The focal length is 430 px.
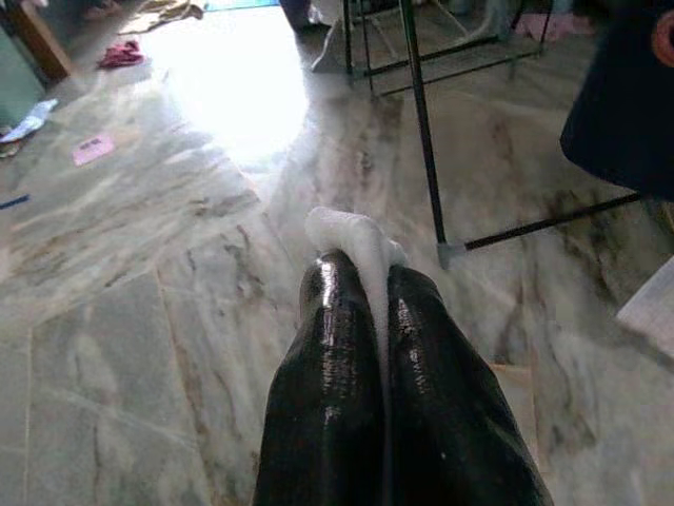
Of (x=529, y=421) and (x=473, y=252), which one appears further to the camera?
(x=473, y=252)

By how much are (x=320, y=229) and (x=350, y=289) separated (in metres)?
0.032

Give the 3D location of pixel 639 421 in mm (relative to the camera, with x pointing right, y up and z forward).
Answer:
(453, -258, 654)

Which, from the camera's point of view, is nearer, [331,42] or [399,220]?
[399,220]

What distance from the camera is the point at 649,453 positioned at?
625 millimetres

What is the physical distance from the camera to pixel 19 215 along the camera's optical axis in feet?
3.962

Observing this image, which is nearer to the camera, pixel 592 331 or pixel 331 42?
pixel 592 331

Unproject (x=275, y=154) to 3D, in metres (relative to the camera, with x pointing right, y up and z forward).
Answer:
(-0.189, 0.274, 1.195)

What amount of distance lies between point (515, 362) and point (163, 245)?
2.699ft

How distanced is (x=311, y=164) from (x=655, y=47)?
0.850 metres

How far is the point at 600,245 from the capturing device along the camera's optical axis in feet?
2.816

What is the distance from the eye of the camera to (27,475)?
0.750m

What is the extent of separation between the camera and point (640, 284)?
0.797 meters

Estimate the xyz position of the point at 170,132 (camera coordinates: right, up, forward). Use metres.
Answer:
(-0.549, 0.381, 1.351)

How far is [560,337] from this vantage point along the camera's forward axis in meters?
0.754

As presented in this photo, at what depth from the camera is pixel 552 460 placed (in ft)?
2.099

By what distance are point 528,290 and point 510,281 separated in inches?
1.41

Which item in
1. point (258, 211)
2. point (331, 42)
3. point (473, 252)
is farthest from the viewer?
point (331, 42)

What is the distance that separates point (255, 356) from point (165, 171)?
2.245 ft

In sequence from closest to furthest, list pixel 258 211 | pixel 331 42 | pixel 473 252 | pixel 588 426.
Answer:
pixel 588 426 < pixel 473 252 < pixel 258 211 < pixel 331 42

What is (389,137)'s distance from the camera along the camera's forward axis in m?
1.166

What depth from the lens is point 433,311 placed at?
6.8 cm

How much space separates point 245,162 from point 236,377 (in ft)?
2.059
